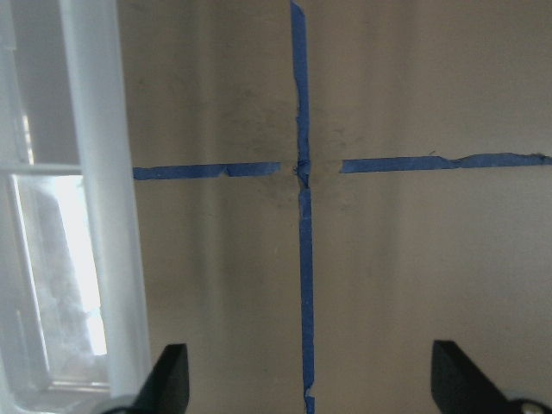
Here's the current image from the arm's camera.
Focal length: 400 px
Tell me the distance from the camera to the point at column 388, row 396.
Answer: around 35.0 centimeters
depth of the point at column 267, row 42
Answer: around 27.7 centimeters
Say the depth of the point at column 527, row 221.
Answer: around 30.7 centimeters
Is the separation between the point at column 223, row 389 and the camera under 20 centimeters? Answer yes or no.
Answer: no
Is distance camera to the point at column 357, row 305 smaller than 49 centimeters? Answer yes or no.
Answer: yes
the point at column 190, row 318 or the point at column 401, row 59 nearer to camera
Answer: the point at column 401, row 59
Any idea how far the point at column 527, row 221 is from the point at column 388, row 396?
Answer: around 18.8 centimeters
